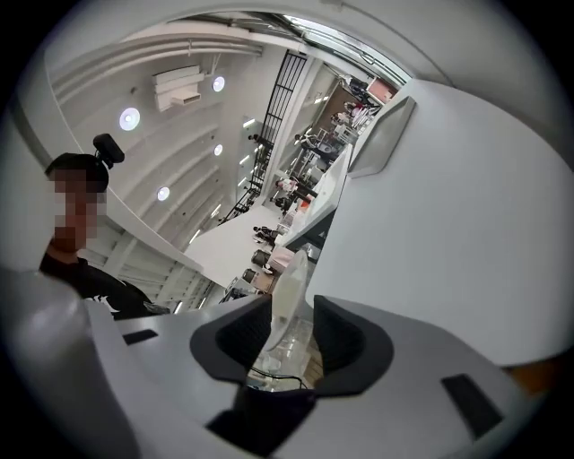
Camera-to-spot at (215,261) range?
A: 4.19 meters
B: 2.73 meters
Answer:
A
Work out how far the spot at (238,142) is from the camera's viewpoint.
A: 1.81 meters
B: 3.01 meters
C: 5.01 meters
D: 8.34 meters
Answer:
C
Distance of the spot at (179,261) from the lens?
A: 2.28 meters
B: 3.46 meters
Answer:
A
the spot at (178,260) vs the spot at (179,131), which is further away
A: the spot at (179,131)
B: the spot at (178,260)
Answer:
A
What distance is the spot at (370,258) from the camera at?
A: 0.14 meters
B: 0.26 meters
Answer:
B
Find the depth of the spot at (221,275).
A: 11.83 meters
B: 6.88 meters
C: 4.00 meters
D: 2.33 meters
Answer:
C
